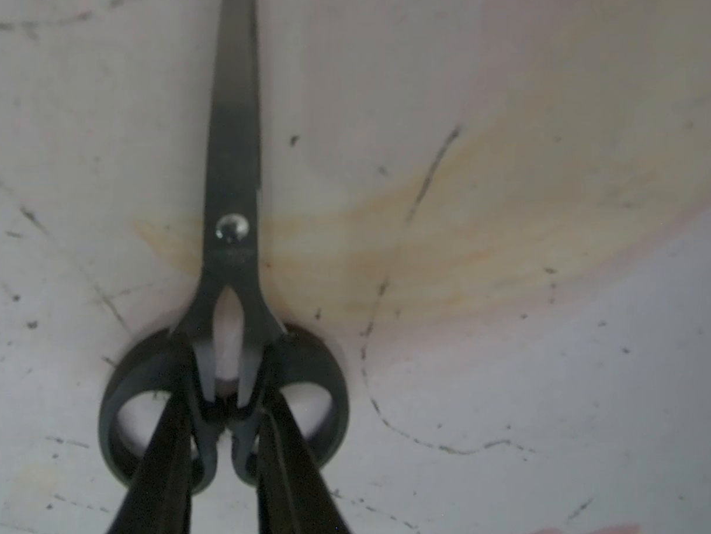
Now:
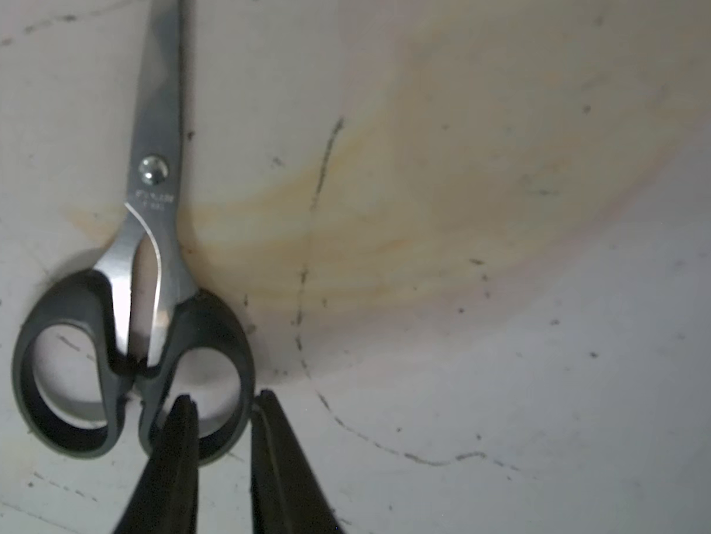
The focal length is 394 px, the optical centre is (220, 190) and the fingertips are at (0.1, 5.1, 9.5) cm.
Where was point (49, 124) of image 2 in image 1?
[125, 122]
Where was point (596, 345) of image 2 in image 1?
[630, 343]
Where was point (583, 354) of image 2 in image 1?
[616, 351]
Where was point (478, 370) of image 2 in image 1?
[524, 369]
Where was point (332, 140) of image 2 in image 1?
[444, 148]
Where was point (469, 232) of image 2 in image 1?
[550, 243]
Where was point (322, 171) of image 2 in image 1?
[426, 181]
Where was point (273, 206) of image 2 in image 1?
[367, 217]
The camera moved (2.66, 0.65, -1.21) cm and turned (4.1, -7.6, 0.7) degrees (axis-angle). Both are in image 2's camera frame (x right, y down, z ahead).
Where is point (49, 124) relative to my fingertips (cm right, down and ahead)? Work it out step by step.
In image 1: (125, 122)
Lens distortion: small
With the camera's turn undone = (125, 122) rotated by (-4.1, 7.6, -0.7) degrees = (179, 153)
Parallax in x = 179 - 49 = 130 px
Pixels from centre = 179 - 220 = -41 px
Depth = (focal length * move right - pixels from centre * move ahead) / parallax = (394 * 2.66 - (-41) * (-1.21)) / 130 = (1048.04 - 49.61) / 130 = 998.43 / 130 = 7.7 cm
Right of the camera = (x - centre x) * depth / focal length = (49 - 220) * 7.7 / 394 = -3.3 cm
Down from the camera = (y - centre y) * depth / focal length = (124 - 190) * 7.7 / 394 = -1.3 cm
Offset = (right, down, depth) - fingertips = (-3.3, -1.3, 7.7) - (0.1, 5.1, 9.5) = (-3.4, -6.4, -1.8) cm
Between the fingers? no
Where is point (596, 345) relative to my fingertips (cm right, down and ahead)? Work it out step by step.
In image 1: (630, 343)
Lens distortion: small
With the camera's turn undone = (630, 343) rotated by (-4.1, 7.6, -0.7) degrees = (778, 401)
Parallax in x = 778 - 596 = 182 px
Pixels from centre = 778 - 220 = 558 px
Depth = (focal length * move right - pixels from centre * move ahead) / parallax = (394 * 2.66 - 558 * (-1.21)) / 182 = (1048.04 - (-675.18)) / 182 = 1723.22 / 182 = 9.5 cm
Right of the camera: about 9.1 cm
Down from the camera: about 3.5 cm
Offset = (right, down, depth) - fingertips = (9.1, 3.5, 9.5) - (0.1, 5.1, 9.5) = (9.0, -1.6, 0.0) cm
Between the fingers? no
